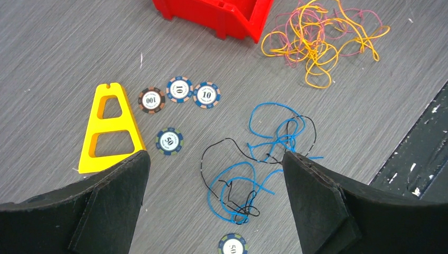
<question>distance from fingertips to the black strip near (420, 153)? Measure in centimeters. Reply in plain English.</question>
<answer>Something like 33.6 centimeters.</answer>
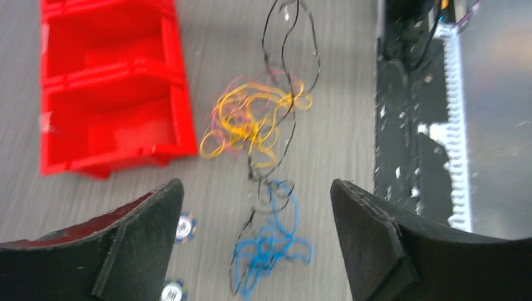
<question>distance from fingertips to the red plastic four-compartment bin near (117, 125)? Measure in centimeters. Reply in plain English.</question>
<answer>Something like 35.6 centimeters.</answer>
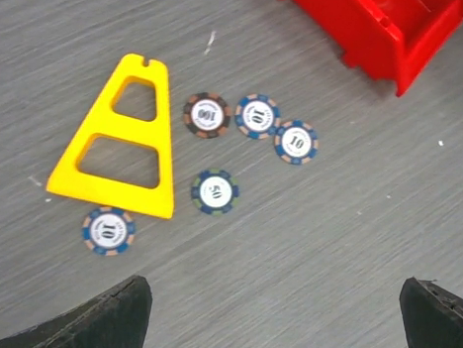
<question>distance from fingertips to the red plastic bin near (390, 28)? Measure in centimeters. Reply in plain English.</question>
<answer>Something like 26.7 centimeters.</answer>
